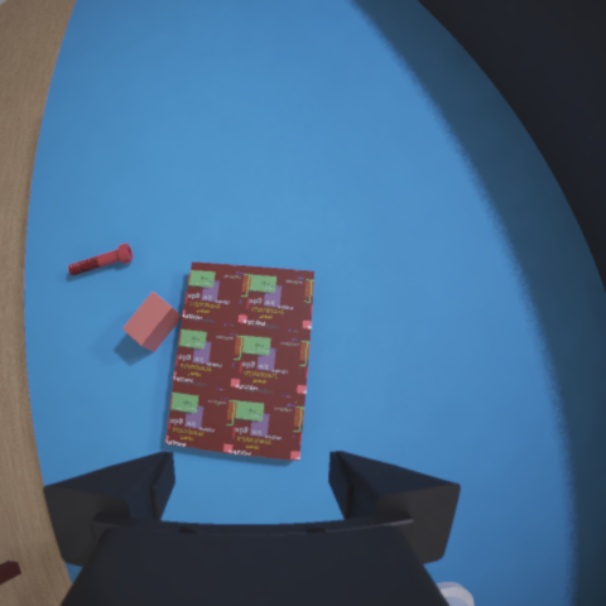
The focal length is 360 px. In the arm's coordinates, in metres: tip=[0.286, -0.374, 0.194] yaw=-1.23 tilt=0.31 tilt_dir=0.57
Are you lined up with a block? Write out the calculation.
Block: pixel (152, 322)
Where the gripper would land: (266, 431)
Error right in the image ≈ -0.117 m
Error up in the image ≈ 0.109 m
Image right, in the arm's axes = (cos(yaw), sin(yaw)) = (cos(-1.23), sin(-1.23)) = (0.334, -0.942)
Image up, in the arm's axes = (-sin(yaw), cos(yaw)) = (0.942, 0.334)
Move = error right * image right + error up * image up = -0.117 * (0.334, -0.942) + 0.109 * (0.942, 0.334) = (0.064, 0.147) m
New position = tip + move = (0.286, -0.374) + (0.064, 0.147) = (0.350, -0.227) m
Distance to move = sqrt(0.064^2 + 0.147^2) = 0.160 m
Lined up (within 0.02 m)? 0.160 >= 0.02, so no
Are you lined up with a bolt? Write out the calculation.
Bolt: pixel (102, 260)
Where the gripper would land: (266, 431)
Error right in the image ≈ -0.199 m
Error up in the image ≈ 0.195 m
Image right, in the arm's axes = (cos(yaw), sin(yaw)) = (cos(-1.23), sin(-1.23)) = (0.334, -0.942)
Image up, in the arm's axes = (-sin(yaw), cos(yaw)) = (0.942, 0.334)
Move = error right * image right + error up * image up = -0.199 * (0.334, -0.942) + 0.195 * (0.942, 0.334) = (0.117, 0.253) m
New position = tip + move = (0.286, -0.374) + (0.117, 0.253) = (0.403, -0.121) m
Distance to move = sqrt(0.117^2 + 0.253^2) = 0.279 m
Lined up (within 0.02 m)? 0.279 >= 0.02, so no
